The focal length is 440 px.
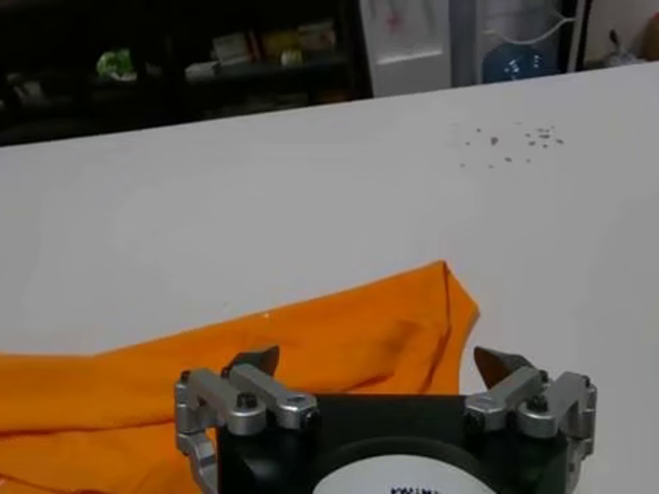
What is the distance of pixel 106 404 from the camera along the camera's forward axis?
34.4 centimetres

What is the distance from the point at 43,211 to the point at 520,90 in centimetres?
65.1

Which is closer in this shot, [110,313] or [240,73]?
[110,313]

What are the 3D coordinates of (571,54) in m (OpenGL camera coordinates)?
(0.870, 0.692, -1.521)

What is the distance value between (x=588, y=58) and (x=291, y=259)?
182.8 centimetres

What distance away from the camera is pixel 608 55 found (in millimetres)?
1670

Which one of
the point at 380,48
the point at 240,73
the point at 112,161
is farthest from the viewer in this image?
the point at 240,73

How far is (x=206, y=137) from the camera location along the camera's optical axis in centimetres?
66.1

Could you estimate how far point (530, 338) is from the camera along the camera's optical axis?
0.31 meters

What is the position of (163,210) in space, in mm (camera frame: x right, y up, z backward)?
(-199, 44, -539)

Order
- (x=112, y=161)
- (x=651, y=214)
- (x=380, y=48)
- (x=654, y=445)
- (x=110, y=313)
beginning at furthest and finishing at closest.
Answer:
(x=380, y=48) > (x=112, y=161) > (x=110, y=313) > (x=651, y=214) > (x=654, y=445)

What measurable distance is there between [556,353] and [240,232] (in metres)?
0.32

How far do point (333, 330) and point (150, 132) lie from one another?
1.752 feet

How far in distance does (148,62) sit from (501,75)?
1212 millimetres

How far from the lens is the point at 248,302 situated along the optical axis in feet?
1.30

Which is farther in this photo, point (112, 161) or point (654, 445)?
point (112, 161)

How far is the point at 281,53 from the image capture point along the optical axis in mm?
1857

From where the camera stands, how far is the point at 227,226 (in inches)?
19.16

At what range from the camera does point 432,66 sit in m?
1.58

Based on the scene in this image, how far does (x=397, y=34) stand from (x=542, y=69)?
0.55 m

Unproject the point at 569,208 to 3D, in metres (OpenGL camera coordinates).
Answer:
(0.221, 0.035, -0.389)

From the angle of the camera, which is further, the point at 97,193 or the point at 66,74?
the point at 66,74

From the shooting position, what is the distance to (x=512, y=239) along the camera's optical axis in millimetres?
378
